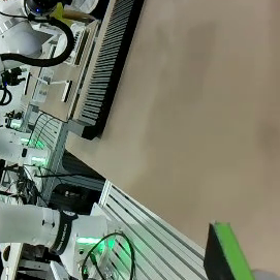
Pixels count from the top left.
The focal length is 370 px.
- the surface at (84, 30) distance from viewpoint (meters): 2.198
- depth at the surface at (49, 119) (meters): 2.491
- camera range to the surface at (155, 78) (meters): 0.714
- range the surface at (55, 125) to the surface at (155, 78) (meters): 1.623
- the surface at (102, 251) range from camera (meters): 1.006
